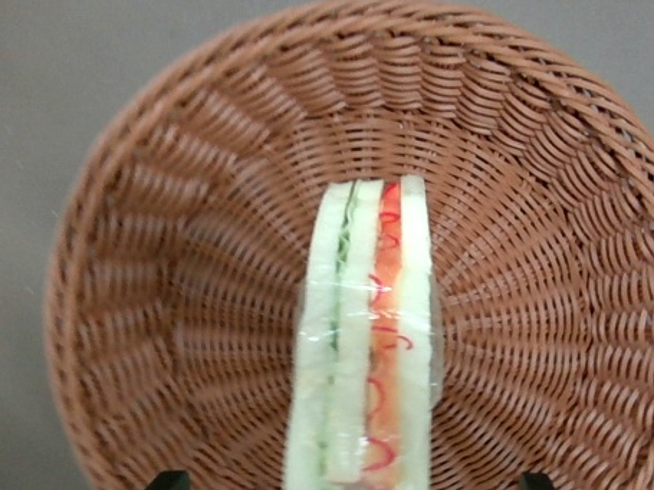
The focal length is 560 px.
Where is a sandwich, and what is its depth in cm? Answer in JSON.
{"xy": [365, 368], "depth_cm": 20.1}
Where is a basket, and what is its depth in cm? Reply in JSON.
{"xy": [153, 282], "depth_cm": 27.7}
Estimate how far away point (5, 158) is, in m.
0.283
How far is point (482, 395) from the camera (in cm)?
29.1
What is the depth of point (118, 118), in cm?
22.9
